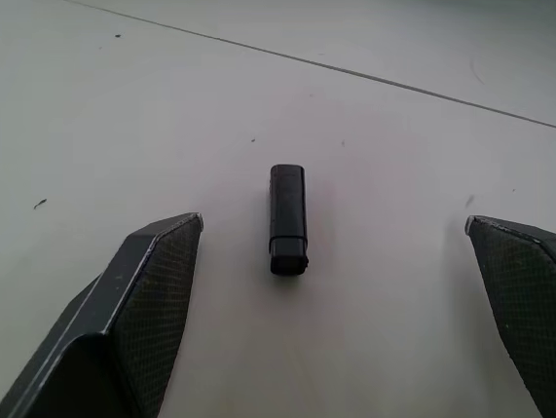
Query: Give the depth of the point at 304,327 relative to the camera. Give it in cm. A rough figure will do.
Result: ~10 centimetres
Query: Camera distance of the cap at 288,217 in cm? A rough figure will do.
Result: ~10 centimetres
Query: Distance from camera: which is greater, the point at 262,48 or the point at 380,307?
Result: the point at 262,48
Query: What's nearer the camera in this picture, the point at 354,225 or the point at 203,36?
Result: the point at 354,225
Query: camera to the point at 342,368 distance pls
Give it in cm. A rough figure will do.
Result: ~9 centimetres
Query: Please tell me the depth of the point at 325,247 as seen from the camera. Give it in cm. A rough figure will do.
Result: ~11 centimetres
